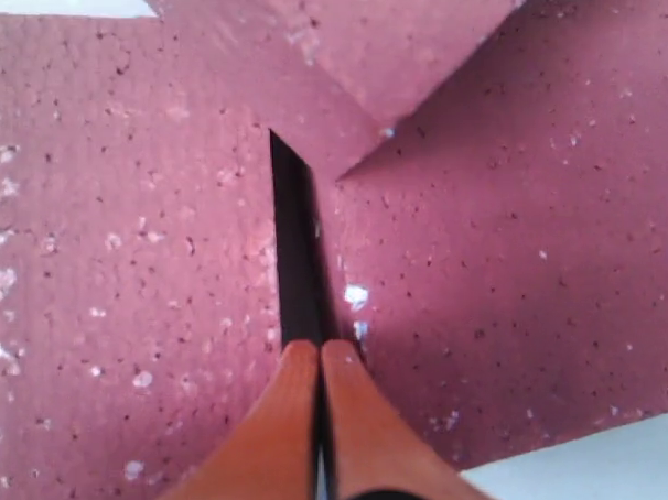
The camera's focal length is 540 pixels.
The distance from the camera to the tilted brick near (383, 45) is 8 centimetres.
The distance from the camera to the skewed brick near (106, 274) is 11 centimetres.
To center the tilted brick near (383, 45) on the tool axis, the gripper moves 1 centimetre to the right and 7 centimetres up.
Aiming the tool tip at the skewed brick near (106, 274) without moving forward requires 5 centimetres to the left and 2 centimetres up.
